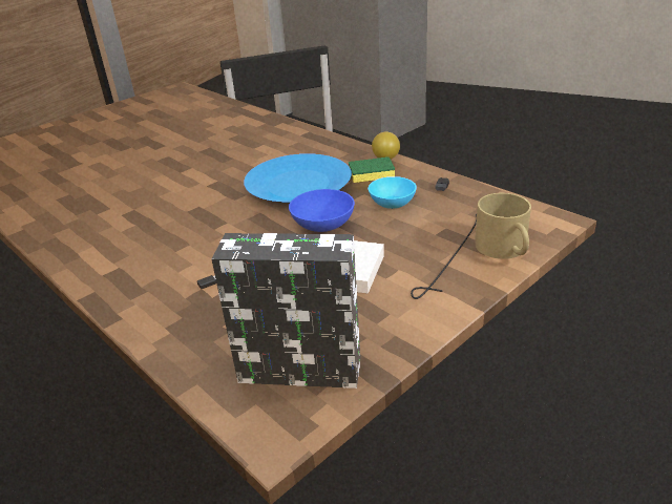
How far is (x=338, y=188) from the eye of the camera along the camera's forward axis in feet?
4.25

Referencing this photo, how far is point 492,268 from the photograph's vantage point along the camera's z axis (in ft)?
3.46

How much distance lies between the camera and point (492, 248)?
3.512 feet

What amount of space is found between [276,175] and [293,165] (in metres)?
0.06

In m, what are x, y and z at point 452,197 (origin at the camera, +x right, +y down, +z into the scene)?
(0.244, -0.114, 1.274)

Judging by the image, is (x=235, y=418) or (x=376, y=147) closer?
(x=235, y=418)

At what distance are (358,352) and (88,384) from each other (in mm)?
1545

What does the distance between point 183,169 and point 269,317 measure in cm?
80.6

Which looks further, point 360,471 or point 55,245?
point 360,471

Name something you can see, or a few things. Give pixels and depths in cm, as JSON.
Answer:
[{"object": "plate", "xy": [296, 176], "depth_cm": 139.7}, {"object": "bowl", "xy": [392, 190], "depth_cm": 129.3}, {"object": "box", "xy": [290, 308], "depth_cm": 77.2}]

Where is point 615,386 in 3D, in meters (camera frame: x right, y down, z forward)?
(0.889, 0.429, 1.922)

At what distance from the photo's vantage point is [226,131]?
167.2cm

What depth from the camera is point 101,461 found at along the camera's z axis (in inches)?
71.19

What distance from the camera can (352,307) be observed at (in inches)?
30.18

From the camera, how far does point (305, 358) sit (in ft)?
2.68

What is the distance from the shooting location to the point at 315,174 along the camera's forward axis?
1400 millimetres

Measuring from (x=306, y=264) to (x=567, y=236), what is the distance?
61.0 centimetres

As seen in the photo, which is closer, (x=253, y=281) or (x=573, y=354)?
(x=253, y=281)
